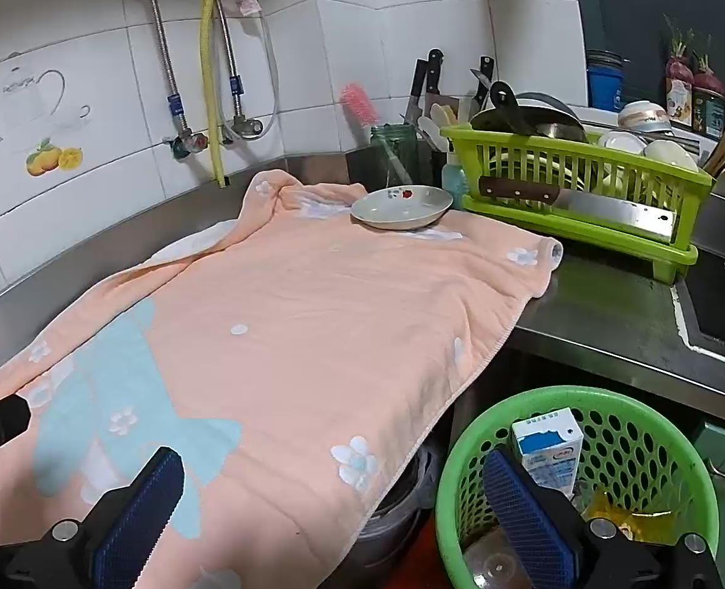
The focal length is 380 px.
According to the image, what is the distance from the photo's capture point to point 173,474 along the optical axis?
9.0cm

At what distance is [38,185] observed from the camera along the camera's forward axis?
0.415 metres

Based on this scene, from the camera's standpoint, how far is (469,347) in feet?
1.307

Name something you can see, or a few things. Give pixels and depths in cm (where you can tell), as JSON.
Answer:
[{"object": "lime dish rack", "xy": [581, 195], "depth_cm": 45.9}, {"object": "yellow wrapper", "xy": [630, 522], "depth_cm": 28.4}, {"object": "clear plastic bottle", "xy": [494, 575]}, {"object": "blue-and-white milk carton", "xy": [549, 450], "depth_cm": 29.7}, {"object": "white dish", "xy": [401, 208], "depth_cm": 71.0}, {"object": "green perforated waste basket", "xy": [643, 413], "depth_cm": 29.6}]

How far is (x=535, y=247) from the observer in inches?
19.30

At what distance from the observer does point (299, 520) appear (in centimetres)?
21.9

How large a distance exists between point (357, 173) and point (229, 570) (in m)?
0.734

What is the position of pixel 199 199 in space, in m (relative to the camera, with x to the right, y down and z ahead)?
(-0.303, -0.187, 0.664)

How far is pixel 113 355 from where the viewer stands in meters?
0.405

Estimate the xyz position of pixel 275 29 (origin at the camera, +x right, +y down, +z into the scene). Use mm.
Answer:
(-171, -586, 673)

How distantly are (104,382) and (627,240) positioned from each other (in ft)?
2.288

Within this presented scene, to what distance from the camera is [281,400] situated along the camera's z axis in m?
0.316

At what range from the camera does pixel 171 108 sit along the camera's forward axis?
56.6cm

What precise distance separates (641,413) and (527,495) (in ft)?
1.092

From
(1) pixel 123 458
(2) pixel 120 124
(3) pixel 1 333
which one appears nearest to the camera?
(1) pixel 123 458

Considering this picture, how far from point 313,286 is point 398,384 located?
212 mm

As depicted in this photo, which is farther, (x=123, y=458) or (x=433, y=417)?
(x=433, y=417)

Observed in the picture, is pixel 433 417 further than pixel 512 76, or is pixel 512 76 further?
pixel 512 76
